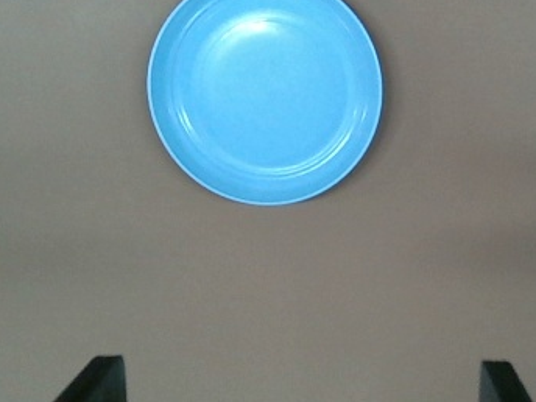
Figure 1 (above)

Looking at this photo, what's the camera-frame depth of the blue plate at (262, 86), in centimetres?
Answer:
Depth: 52.3 cm.
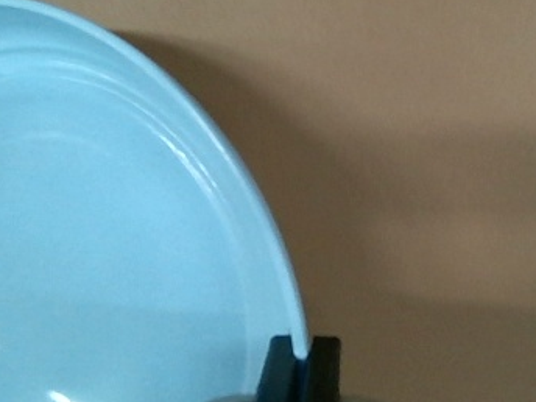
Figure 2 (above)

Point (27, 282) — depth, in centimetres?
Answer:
Looks like 18.6 cm.
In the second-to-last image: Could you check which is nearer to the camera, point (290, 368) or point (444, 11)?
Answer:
Point (444, 11) is the nearer one.
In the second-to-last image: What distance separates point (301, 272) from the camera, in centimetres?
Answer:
56.8 cm from the camera.
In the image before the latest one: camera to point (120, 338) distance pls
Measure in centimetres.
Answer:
Estimated at 61.7 cm.
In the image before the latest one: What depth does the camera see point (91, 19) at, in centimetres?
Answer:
53.6 cm from the camera.
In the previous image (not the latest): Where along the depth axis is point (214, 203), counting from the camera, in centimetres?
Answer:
Roughly 56.4 cm.
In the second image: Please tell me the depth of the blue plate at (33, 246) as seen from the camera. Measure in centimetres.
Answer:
I'd estimate 18.2 cm.
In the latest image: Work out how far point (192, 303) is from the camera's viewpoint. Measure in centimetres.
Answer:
Roughly 17.0 cm from the viewpoint.
